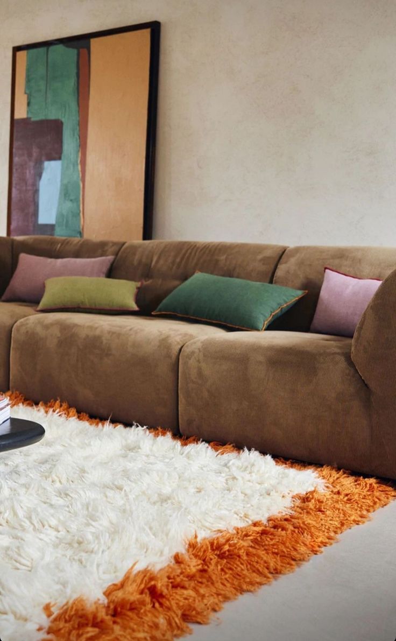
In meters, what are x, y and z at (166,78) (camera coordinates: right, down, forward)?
(-0.20, -1.51, 4.45)

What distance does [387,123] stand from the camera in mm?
3664

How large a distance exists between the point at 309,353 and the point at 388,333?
0.31 metres

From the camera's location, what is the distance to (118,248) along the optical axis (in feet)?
13.4

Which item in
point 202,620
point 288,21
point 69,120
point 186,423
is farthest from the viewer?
point 69,120

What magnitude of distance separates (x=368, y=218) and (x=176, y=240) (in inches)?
41.4

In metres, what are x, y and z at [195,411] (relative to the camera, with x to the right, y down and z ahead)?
(-0.01, 0.34, 2.65)

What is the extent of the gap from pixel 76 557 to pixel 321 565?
1.84 ft

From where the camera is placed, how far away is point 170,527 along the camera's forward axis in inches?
67.7

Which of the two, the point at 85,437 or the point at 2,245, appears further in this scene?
the point at 2,245

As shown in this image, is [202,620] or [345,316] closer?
[202,620]

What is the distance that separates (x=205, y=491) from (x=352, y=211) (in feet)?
7.22

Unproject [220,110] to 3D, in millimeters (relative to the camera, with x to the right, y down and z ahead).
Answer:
(136, -1254, 4246)

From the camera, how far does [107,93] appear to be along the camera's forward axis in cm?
462

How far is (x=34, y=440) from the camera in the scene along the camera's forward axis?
74.2 inches

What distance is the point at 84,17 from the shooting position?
480 cm

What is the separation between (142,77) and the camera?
176 inches

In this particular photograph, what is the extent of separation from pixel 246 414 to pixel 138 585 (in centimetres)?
113

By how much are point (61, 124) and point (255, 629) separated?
412 centimetres

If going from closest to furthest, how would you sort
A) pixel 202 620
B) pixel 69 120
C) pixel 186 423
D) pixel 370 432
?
pixel 202 620 → pixel 370 432 → pixel 186 423 → pixel 69 120

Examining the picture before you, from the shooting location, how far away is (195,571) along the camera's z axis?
1.53 metres

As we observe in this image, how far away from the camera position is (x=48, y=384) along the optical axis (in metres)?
3.11

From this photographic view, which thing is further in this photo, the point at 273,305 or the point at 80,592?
the point at 273,305
